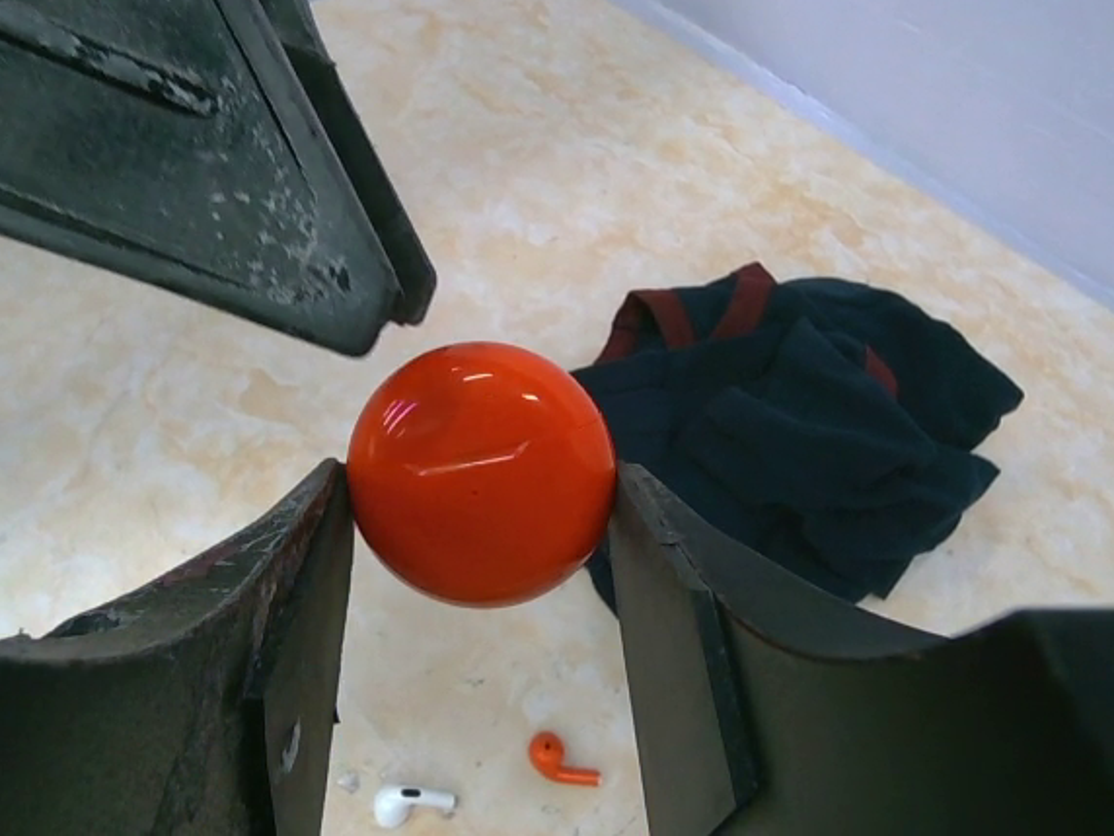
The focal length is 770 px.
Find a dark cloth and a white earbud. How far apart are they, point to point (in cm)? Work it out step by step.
Dark cloth: pixel (811, 412), depth: about 34.9 cm
White earbud: pixel (394, 801), depth: about 30.4 cm
Offset in the image plane: about 24.0 cm
Depth offset = 34.9 - 30.4 = 4.5 cm
Straight-line distance = sqrt(offset in the image plane^2 + depth offset^2) = sqrt(24.0^2 + 4.5^2) = 24.4 cm
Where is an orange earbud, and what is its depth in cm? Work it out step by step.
Location: (546, 749)
Edges: (532, 740), (583, 784)
Apparent size = sqrt((583 - 532)^2 + (784 - 740)^2) = 67 px
Physical size: about 2.8 cm
Depth = focal length * physical size / apparent size = 770 * 2.8 / 67 = 32.2 cm
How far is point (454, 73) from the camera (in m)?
0.61
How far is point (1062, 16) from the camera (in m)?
0.46
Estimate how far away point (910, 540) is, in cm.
35.4
